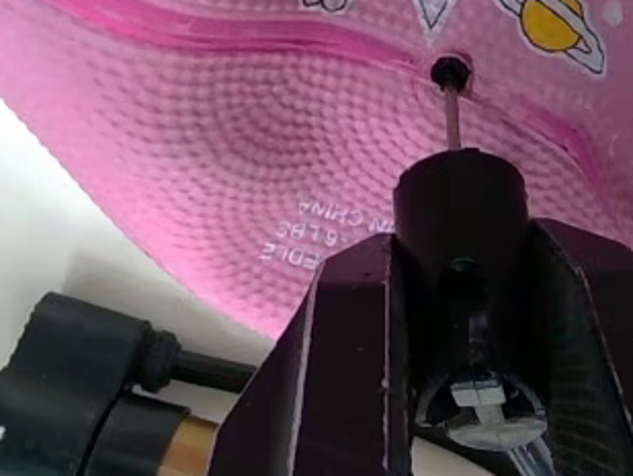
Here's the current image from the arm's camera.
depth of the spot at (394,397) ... 6.7 centimetres
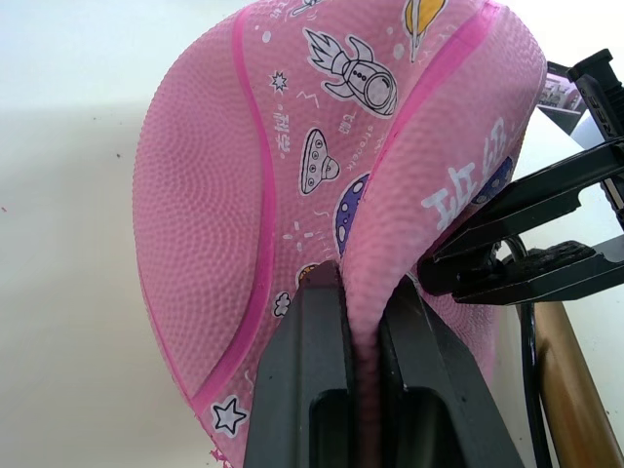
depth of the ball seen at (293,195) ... 11.2 centimetres
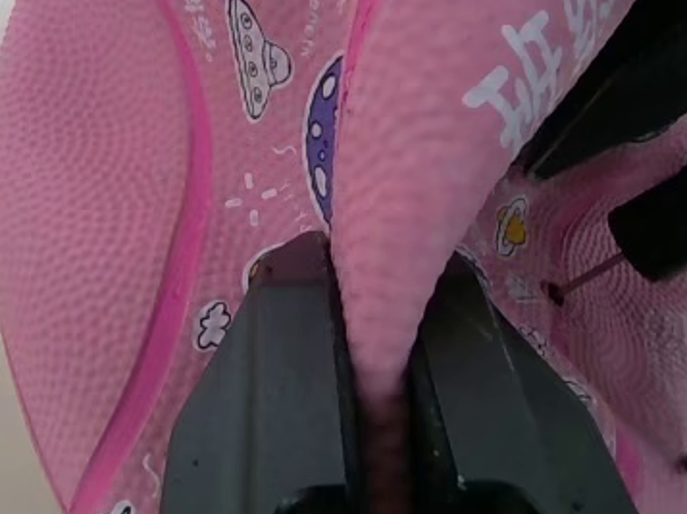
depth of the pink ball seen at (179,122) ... 12.3 centimetres
